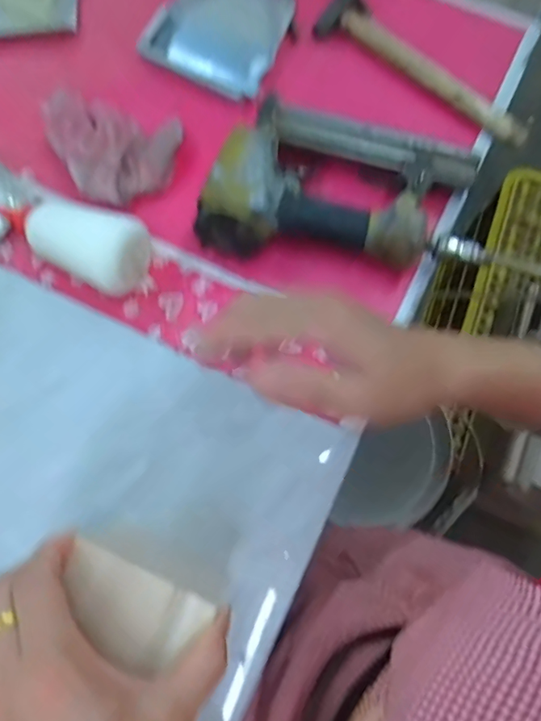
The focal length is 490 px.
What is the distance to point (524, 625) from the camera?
8.73 inches

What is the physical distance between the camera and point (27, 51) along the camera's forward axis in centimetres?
52.8

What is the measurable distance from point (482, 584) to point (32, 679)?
22.4cm

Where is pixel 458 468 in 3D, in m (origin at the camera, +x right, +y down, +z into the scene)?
(0.299, 0.173, 0.782)

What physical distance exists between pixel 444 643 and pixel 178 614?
0.455 feet

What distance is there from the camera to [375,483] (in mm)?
795

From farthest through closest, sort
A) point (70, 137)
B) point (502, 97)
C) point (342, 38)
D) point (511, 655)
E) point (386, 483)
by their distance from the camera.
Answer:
1. point (386, 483)
2. point (502, 97)
3. point (342, 38)
4. point (70, 137)
5. point (511, 655)

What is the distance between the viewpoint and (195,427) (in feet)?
1.335

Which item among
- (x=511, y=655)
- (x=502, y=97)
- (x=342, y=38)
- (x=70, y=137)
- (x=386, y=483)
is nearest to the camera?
(x=511, y=655)

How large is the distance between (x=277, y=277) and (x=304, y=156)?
0.122 metres

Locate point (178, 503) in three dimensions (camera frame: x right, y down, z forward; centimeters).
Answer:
(-7.2, 11.2, 38.5)

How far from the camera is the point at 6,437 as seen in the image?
41.1cm

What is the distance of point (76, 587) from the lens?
0.257m

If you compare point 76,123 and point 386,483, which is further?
point 386,483

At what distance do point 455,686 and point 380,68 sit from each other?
537mm

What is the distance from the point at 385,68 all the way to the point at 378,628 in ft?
1.734

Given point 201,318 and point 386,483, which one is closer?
point 201,318

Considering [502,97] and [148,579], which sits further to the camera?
[502,97]

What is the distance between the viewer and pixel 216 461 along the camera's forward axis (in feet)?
1.295

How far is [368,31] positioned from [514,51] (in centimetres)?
18.0

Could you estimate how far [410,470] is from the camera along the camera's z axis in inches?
30.69

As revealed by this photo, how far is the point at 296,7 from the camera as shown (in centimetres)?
52.5

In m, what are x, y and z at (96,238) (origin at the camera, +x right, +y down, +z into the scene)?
(-0.143, -0.101, 0.404)
